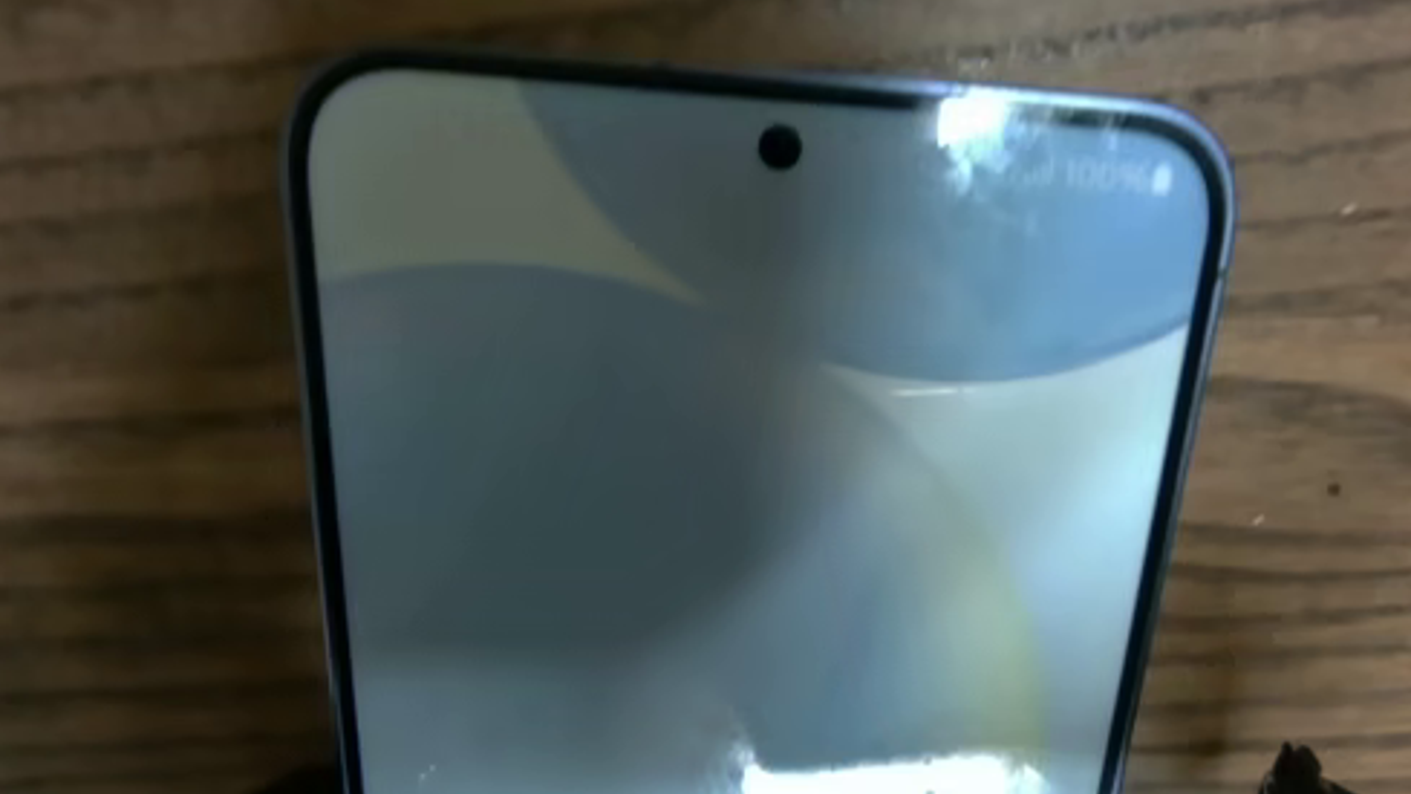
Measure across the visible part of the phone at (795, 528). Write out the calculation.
Real span: about 7.8 cm
Opposite edges: (318, 528), (1172, 528)
Span in pixels = 1172 - 318 = 854 px
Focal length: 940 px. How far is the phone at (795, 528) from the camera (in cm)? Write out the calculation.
Distance = focal length * real span / span in pixels = 940 * 7.8 / 854 = 8.6 cm
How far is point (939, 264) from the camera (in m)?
0.079
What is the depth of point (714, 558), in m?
0.085
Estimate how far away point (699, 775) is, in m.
0.092
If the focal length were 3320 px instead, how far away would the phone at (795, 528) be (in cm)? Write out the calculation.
Distance = focal length * real span / span in pixels = 3320 * 7.8 / 854 = 30.3 cm
